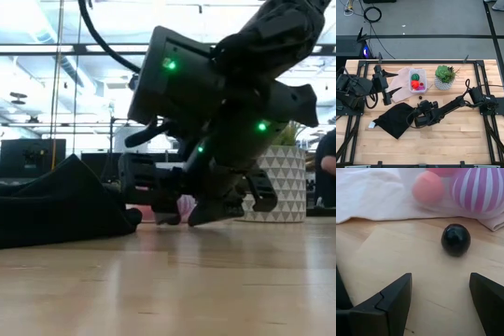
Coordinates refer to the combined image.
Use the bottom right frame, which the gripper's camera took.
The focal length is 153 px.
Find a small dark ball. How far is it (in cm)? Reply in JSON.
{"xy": [456, 239], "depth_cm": 10.8}
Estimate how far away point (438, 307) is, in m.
0.10
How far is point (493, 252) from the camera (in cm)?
11.9
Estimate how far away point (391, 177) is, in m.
0.19
